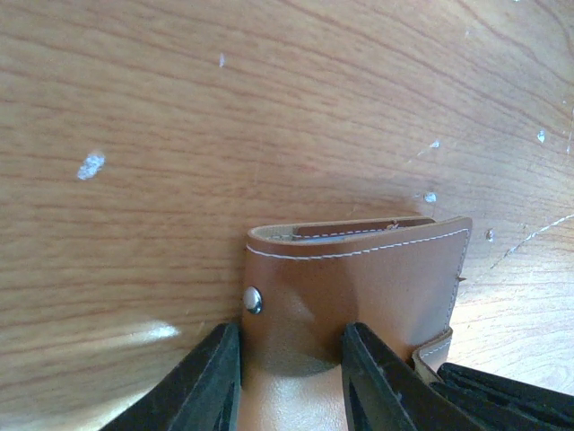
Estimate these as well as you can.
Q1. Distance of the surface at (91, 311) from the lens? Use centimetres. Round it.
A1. 8cm

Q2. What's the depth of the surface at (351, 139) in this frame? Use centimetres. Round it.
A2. 10cm

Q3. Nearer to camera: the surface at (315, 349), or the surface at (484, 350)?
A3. the surface at (315, 349)

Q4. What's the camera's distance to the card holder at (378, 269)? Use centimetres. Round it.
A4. 9cm

